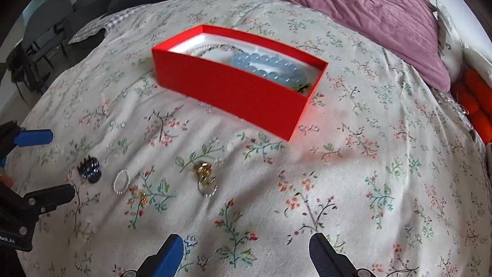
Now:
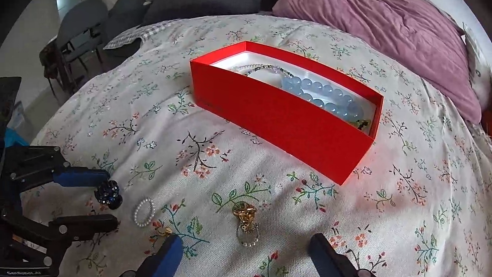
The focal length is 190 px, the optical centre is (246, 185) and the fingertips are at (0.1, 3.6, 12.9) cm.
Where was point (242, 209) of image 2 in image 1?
[201, 166]
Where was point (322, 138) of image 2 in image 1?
[264, 102]
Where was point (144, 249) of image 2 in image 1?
[124, 211]
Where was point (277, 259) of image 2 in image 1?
[233, 206]
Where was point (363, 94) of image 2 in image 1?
[309, 62]
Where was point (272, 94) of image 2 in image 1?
[221, 71]
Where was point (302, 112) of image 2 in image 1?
[248, 83]
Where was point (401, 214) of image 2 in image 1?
[349, 164]
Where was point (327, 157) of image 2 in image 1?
[272, 118]
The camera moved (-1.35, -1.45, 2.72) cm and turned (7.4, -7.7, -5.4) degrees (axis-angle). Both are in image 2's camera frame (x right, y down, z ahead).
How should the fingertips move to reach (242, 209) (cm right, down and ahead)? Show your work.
Same point in image 1: (201, 166)
Lens distortion: small
Corrected for the turn = (201, 166) rotated by (-7.4, 7.7, 5.4) degrees = (228, 188)
Parallax in y = 188 - 209 = -21 px
Pixels from centre = 188 - 185 = 3 px
Depth = (focal length * move down - pixels from centre * move ahead) / parallax = (190 * (-1.45) - 3 * 2.72) / (-21) = (-275.5 - 8.16) / (-21) = -283.66 / (-21) = 13.5 cm
Right of the camera = (x - centre x) * depth / focal length = (242 - 246) * 13.5 / 190 = -0.3 cm
Down from the camera = (y - centre y) * depth / focal length = (209 - 185) * 13.5 / 190 = 1.7 cm
From the fingertips = (right, down, depth) - fingertips = (-0.3, 1.7, 13.5) - (0.1, 3.6, 12.9) = (-0.4, -1.9, 0.6) cm
Is that point where the fingertips would close? maybe
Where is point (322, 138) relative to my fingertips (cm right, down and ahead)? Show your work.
Same point in image 1: (264, 102)
Lens distortion: too large to triangulate
Depth by eye ~ 12.9 cm
Right of the camera ~ 5.6 cm
Down from the camera ~ -3.5 cm
From the fingertips = (right, down, depth) - fingertips = (5.6, -3.5, 12.9) - (0.1, 3.6, 12.9) = (5.5, -7.1, 0.0) cm
Is that point where the fingertips would close? no
